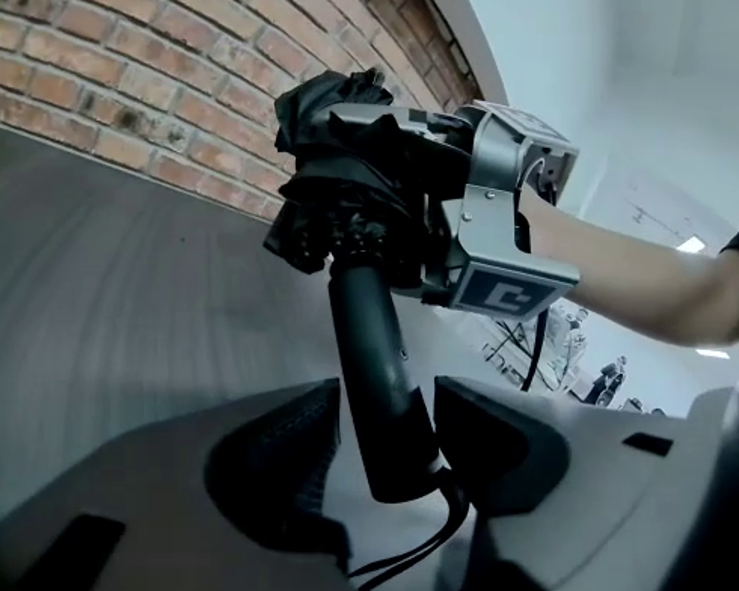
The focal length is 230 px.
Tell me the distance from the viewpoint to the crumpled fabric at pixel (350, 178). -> Around 0.096 m.
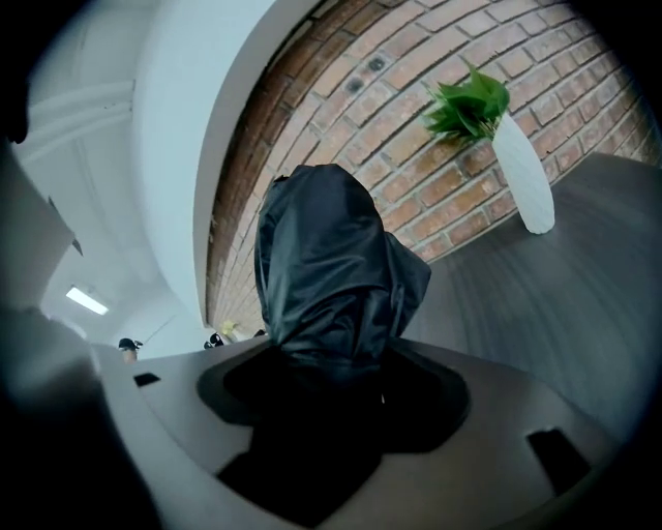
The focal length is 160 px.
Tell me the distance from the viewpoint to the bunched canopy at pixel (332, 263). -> Around 0.080 m.
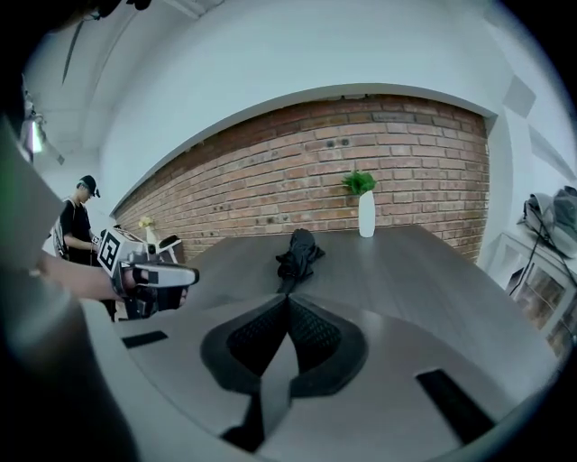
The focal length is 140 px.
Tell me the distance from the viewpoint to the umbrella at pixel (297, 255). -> Around 0.406 m.
